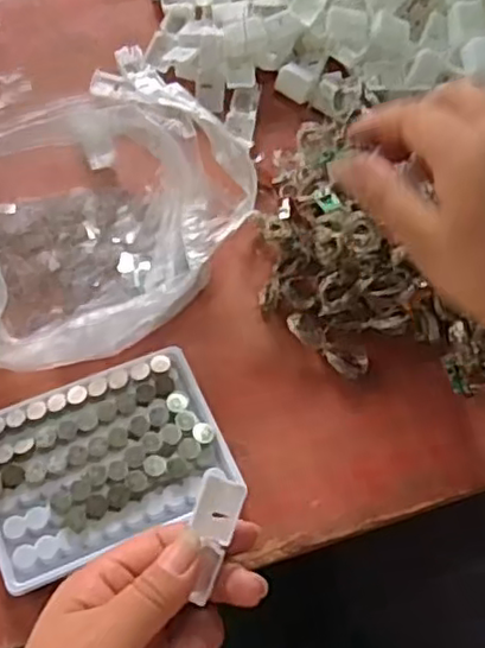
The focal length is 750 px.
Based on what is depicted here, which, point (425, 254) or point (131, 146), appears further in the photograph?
point (131, 146)

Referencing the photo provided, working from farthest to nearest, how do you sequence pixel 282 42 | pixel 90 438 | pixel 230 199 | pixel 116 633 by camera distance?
pixel 282 42 > pixel 230 199 > pixel 90 438 > pixel 116 633

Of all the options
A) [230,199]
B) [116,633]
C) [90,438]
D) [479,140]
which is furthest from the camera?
[230,199]

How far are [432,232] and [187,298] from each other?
0.526ft

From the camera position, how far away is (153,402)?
40.2 centimetres

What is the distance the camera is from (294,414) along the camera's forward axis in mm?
423

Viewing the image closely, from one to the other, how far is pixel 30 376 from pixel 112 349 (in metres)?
0.05

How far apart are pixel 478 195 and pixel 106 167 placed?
0.25m

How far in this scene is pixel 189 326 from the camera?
443 millimetres

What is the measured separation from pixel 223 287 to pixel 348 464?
127 mm

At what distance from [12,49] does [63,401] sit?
11.05 inches

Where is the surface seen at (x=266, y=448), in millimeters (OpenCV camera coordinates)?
(12, 68, 412)

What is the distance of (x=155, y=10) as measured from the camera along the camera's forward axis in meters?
0.56

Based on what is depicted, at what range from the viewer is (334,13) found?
1.702ft

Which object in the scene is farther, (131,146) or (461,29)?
(461,29)

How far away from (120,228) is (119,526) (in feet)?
0.61

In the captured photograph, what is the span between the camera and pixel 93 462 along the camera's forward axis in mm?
382

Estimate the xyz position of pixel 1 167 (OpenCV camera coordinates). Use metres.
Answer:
(-0.157, -0.101, 0.479)

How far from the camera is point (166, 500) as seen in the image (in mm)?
381

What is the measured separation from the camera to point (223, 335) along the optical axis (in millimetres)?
443

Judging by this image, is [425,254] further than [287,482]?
No

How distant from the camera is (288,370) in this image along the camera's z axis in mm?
435

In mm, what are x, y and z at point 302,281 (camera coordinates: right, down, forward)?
(34, -24, 450)
